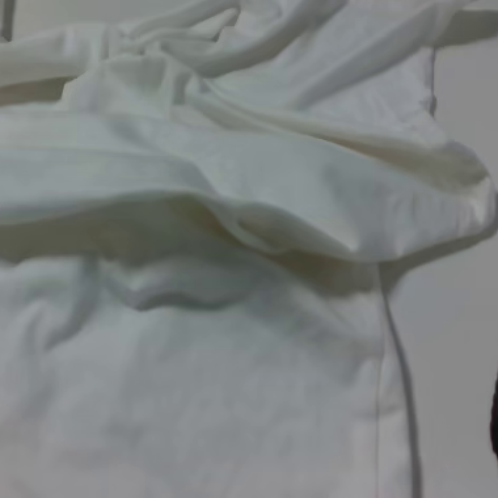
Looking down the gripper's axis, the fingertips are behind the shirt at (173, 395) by 219mm.
